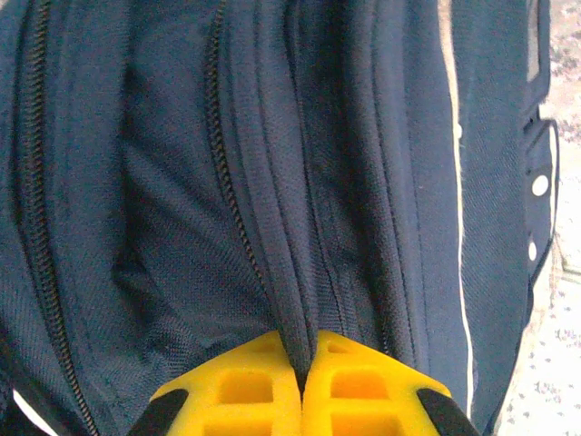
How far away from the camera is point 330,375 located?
6.9 cm

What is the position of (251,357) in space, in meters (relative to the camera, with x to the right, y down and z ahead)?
(-0.008, 0.030, 0.076)

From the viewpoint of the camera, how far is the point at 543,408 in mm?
669

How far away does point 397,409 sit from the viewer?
0.058 metres

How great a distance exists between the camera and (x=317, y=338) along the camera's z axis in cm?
7.9

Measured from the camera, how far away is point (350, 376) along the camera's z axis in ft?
0.232

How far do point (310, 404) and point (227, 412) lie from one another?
0.014m

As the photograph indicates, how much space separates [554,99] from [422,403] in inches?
20.44

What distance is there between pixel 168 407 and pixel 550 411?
863mm

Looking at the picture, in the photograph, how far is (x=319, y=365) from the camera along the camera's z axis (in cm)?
7.1

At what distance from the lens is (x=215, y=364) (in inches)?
2.87

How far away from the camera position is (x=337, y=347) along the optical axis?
80 millimetres

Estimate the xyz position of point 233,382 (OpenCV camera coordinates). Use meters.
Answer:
(-0.011, 0.033, 0.071)

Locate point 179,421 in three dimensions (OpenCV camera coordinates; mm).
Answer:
(-17, 32, 55)

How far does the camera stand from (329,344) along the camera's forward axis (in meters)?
0.081
